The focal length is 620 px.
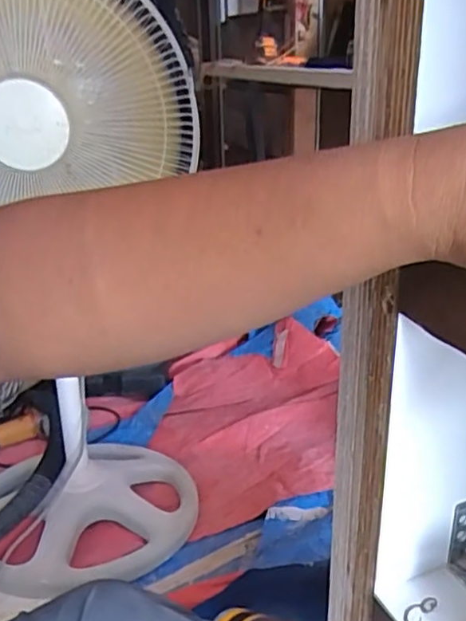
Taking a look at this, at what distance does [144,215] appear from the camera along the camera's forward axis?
272 millimetres

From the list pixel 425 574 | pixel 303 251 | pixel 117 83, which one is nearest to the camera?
pixel 303 251

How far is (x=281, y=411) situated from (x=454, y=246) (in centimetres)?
122.4

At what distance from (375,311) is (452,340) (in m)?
0.057

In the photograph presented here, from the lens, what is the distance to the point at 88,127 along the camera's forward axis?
875 millimetres

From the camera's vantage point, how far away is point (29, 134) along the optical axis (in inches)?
31.41

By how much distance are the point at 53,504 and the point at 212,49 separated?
5.960 ft

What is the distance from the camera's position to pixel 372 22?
0.885 ft

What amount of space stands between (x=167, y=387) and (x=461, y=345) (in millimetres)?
1324

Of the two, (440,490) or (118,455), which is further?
(118,455)

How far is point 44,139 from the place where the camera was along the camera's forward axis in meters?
0.800

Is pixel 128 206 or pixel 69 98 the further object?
pixel 69 98

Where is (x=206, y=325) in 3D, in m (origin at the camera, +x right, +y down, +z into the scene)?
(-0.011, 0.007, 0.272)

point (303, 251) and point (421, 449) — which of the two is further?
point (421, 449)

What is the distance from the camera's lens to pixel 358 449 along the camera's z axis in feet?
1.108

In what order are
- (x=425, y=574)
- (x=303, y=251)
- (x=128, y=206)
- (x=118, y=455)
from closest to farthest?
(x=303, y=251)
(x=128, y=206)
(x=425, y=574)
(x=118, y=455)

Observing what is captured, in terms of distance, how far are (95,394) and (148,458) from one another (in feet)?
1.249

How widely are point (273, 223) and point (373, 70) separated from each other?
0.301ft

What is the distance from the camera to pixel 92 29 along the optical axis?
2.696 feet

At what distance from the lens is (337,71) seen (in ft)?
4.297

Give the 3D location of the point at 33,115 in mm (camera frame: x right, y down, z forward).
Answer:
(-240, -235, 792)

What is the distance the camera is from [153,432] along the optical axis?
1370 millimetres

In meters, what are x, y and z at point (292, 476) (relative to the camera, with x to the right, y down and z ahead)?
(0.120, 0.329, 1.205)
